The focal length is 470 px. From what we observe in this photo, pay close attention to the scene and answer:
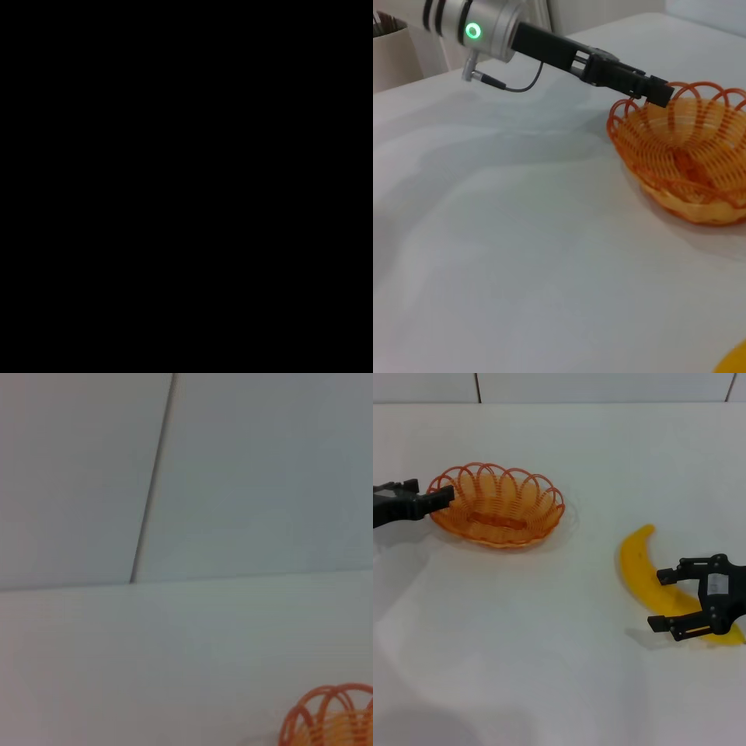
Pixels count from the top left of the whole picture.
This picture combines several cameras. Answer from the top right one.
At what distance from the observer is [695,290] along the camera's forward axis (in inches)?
11.68

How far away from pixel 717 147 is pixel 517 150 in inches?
7.74

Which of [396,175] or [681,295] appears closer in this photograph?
[681,295]

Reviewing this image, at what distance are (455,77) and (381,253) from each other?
1.352ft

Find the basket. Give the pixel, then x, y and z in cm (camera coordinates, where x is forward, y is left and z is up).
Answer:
(698, 155), at (41.6, -12.1, 2.7)

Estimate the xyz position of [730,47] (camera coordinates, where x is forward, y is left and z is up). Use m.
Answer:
(0.630, -0.222, 0.182)

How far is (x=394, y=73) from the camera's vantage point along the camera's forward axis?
2.093 metres

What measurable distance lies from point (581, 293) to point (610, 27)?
598 millimetres

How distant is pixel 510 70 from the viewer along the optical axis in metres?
0.706

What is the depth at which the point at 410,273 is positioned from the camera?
35.5cm

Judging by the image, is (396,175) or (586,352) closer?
(586,352)

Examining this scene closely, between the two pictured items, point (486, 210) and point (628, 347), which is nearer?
point (628, 347)

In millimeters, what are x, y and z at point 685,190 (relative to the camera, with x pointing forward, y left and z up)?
(324, -85, -3)

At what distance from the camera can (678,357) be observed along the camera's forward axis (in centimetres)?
26.0

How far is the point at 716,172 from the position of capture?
0.391 metres

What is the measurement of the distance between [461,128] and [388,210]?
162 mm

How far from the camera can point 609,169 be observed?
1.410ft

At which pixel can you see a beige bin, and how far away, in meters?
(376, 50), 2.019 meters

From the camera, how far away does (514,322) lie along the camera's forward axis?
11.74 inches
